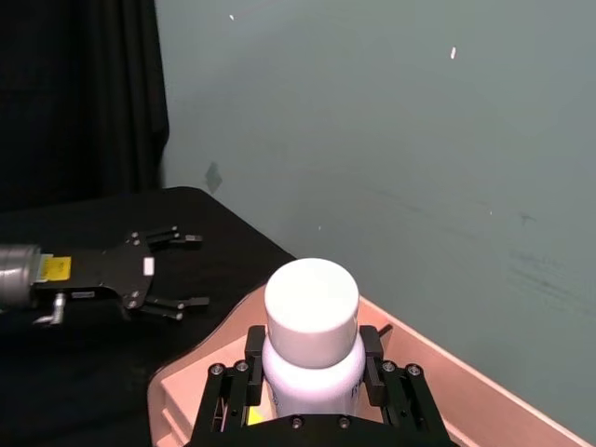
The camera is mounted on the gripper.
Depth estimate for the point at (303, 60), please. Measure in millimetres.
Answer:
Roughly 558 millimetres.
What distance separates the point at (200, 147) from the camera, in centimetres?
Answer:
Looks like 86.1 centimetres.
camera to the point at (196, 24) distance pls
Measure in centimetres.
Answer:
I'd say 75.9 centimetres.
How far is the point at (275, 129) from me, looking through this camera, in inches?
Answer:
25.4 inches from the camera.
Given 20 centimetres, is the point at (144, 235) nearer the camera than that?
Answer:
No.
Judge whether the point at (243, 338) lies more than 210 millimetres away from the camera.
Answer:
Yes.
